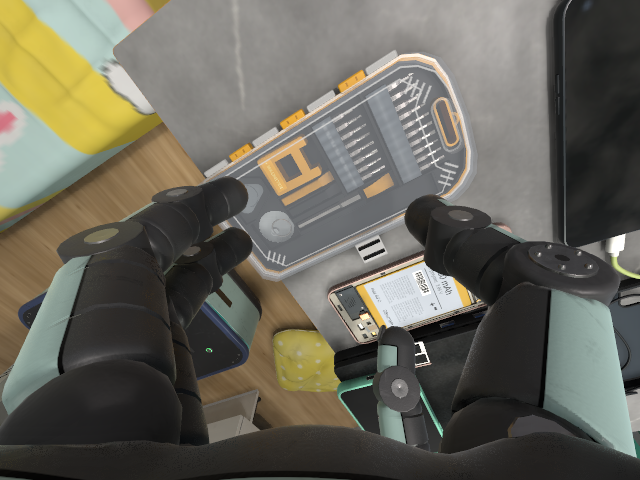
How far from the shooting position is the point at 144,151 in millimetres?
811

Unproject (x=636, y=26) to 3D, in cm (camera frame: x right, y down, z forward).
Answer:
(16.5, -11.1, 14.4)

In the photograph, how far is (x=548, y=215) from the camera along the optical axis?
0.679ft

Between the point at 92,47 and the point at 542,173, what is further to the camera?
the point at 92,47

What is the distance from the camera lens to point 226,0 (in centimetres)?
15.2

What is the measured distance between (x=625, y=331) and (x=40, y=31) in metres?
0.86

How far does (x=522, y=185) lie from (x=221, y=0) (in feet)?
0.73

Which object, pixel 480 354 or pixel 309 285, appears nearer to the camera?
pixel 480 354

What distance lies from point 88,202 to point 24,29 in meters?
0.58

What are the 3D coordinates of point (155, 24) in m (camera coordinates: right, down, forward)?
(-0.094, -0.123, 0.158)

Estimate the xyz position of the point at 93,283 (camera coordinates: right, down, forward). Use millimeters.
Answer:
(-52, 10, 64)

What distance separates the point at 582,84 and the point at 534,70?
26 mm

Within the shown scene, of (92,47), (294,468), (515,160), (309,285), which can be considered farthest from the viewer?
(92,47)

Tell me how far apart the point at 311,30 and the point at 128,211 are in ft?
3.21

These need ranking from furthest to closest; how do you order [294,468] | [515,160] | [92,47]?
1. [92,47]
2. [515,160]
3. [294,468]

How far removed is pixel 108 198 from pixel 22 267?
52.1 cm

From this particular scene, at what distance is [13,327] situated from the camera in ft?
3.96

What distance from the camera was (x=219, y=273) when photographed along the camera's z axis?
0.14 metres

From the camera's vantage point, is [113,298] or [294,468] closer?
[294,468]

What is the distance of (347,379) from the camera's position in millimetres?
278

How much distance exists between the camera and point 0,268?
3.433 ft

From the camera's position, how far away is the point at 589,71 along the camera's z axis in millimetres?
155

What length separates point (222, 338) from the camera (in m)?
0.81
